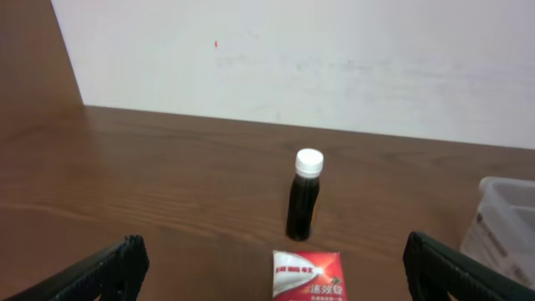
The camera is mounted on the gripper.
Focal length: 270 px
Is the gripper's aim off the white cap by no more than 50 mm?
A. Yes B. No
B
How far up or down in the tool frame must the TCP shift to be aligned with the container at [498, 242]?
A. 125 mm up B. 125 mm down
B
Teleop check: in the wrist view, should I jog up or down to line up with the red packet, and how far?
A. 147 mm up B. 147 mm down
B
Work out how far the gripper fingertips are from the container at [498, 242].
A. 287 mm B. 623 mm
A
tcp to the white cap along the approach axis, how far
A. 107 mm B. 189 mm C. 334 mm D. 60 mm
B
